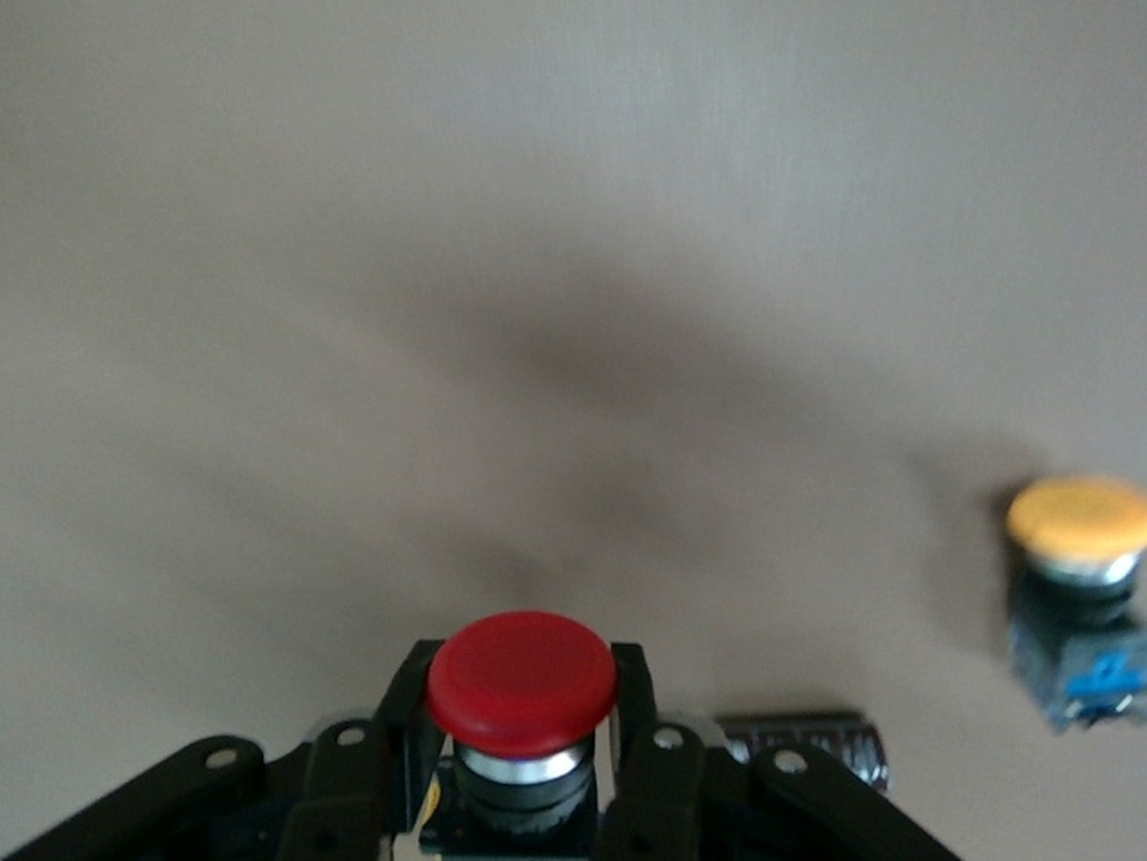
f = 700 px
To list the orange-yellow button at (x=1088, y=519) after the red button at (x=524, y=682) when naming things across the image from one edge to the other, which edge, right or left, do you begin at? Left
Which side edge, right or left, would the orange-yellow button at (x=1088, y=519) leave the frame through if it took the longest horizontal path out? Left
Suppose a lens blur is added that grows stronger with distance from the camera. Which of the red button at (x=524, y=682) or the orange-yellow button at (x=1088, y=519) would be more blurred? The orange-yellow button
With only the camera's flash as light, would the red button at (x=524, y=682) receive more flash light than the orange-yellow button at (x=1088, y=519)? Yes
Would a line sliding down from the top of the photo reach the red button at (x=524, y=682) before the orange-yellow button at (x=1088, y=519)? No
